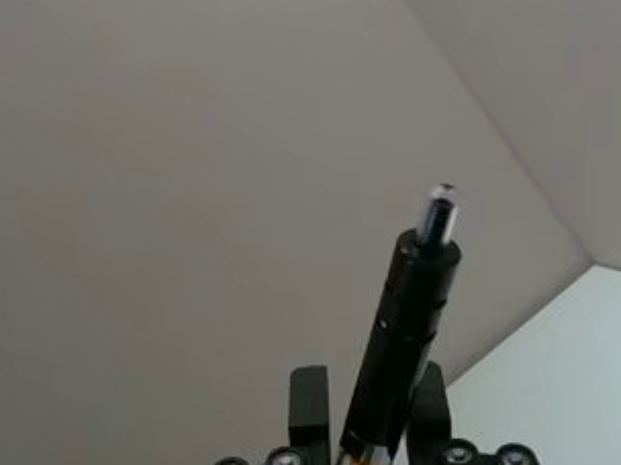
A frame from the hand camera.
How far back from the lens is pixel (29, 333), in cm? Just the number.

70.8

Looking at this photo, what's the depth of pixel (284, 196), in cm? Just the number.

75.6

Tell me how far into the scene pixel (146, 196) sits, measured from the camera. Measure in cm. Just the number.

72.1

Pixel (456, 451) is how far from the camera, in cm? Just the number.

15.5

